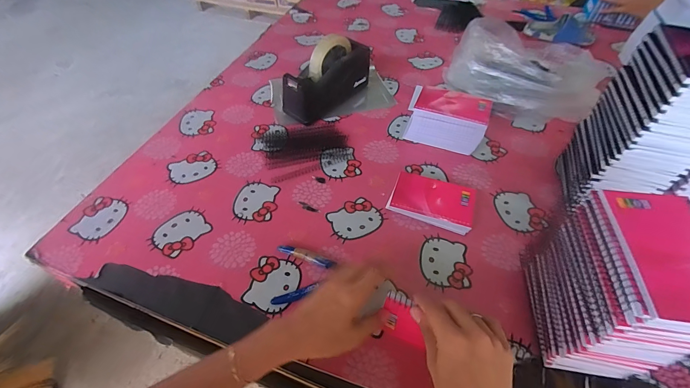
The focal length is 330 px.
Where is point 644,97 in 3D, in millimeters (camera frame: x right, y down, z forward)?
(367, -118, 408)

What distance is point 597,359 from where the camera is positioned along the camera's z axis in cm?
34.7

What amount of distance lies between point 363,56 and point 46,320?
4.959ft

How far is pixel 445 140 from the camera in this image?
0.635m

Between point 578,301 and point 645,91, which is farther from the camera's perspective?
point 645,91

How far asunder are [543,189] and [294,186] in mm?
437

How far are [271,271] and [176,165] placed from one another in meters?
0.298

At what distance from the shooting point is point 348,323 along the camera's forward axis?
1.182 feet

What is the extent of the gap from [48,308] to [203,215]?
51.63 inches

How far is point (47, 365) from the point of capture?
1041 millimetres

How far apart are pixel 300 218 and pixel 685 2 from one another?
0.935 m

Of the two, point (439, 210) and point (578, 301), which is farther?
point (439, 210)

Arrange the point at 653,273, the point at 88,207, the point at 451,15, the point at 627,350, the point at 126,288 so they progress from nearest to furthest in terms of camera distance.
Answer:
the point at 653,273
the point at 627,350
the point at 126,288
the point at 88,207
the point at 451,15

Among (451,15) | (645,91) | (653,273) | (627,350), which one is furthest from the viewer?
(451,15)

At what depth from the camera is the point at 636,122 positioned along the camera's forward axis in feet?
1.357

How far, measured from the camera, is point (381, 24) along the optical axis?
1.003 meters

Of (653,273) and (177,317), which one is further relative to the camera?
(177,317)

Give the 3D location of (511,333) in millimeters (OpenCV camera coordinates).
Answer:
(216, 181, 432)

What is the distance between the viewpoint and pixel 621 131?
0.439m

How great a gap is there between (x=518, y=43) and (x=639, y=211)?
0.576m

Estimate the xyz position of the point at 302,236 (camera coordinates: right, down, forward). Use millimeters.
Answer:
(-67, 67, 521)

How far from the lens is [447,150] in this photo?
65.0 cm

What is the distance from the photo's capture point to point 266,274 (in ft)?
1.585
